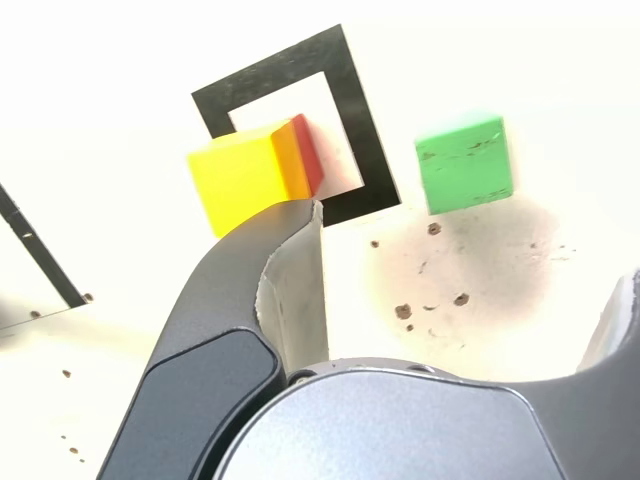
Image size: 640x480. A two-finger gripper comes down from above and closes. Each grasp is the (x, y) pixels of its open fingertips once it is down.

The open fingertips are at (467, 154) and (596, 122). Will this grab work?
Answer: No

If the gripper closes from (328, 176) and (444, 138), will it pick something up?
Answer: No

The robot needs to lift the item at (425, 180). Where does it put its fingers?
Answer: [[398, 170], [516, 139]]

